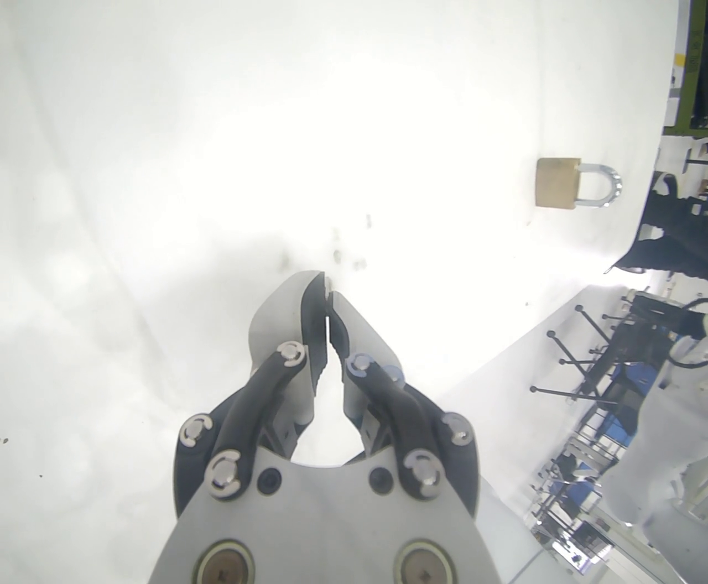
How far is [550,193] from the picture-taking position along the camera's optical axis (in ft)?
0.756

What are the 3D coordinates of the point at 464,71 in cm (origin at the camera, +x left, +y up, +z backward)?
(-8.1, 14.0, -15.6)

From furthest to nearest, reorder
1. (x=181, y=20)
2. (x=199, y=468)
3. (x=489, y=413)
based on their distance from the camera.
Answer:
(x=489, y=413) → (x=181, y=20) → (x=199, y=468)

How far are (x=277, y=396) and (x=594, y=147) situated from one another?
0.410 meters

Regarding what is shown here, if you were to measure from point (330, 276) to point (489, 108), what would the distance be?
164 millimetres

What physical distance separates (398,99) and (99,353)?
200 mm

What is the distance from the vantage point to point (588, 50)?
0.686ft

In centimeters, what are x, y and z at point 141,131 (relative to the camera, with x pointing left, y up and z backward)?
(7.4, 6.3, -9.7)

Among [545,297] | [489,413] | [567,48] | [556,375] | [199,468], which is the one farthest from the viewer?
[556,375]

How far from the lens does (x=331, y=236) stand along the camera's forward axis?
0.153 metres

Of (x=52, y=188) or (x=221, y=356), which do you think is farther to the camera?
(x=221, y=356)

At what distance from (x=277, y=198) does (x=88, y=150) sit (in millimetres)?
75

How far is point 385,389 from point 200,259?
101mm

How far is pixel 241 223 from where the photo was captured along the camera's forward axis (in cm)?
12.7

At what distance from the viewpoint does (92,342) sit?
11.4cm

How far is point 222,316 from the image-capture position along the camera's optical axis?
0.140 m

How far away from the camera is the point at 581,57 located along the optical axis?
20.7 cm

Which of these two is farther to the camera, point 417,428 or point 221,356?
point 221,356

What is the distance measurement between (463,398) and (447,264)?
1.867 m

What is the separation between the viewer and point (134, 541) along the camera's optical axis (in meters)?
0.167

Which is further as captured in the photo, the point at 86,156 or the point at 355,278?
the point at 355,278

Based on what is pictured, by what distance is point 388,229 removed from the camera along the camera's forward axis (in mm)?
172

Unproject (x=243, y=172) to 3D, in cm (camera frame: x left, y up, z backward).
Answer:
(4.2, 5.6, -12.0)
